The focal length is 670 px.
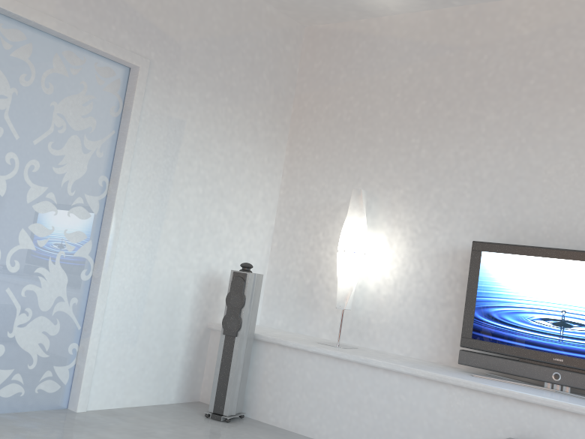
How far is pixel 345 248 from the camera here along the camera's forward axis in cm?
517

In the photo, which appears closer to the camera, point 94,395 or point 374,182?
point 94,395

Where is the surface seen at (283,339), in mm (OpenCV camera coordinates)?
(-64, 915, 5109)

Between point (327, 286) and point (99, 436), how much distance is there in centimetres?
227

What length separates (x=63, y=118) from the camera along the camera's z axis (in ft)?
14.9

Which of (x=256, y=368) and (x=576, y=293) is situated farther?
(x=256, y=368)

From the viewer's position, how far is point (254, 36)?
5.82 meters

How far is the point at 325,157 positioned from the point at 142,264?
190 cm

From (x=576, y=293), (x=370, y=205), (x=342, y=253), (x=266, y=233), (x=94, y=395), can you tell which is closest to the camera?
(x=576, y=293)

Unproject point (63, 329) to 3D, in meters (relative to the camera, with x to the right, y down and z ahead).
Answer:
(-1.57, 0.75, 4.67)

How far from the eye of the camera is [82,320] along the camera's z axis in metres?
4.79

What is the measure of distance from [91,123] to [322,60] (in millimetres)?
2354

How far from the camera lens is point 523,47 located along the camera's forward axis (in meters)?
4.95

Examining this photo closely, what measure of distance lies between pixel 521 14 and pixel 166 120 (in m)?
2.85

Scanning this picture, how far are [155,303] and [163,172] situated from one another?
3.30ft

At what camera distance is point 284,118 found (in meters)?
6.21

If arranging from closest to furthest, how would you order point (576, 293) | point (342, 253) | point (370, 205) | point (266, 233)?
point (576, 293)
point (342, 253)
point (370, 205)
point (266, 233)

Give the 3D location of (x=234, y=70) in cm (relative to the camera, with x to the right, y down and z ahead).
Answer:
(-49, -127, 565)

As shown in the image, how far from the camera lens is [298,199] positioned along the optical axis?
6.06 meters

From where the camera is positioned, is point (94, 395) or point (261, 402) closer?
point (94, 395)

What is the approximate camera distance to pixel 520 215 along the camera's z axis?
4764mm

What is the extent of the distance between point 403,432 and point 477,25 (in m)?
3.15

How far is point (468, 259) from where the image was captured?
16.3 feet
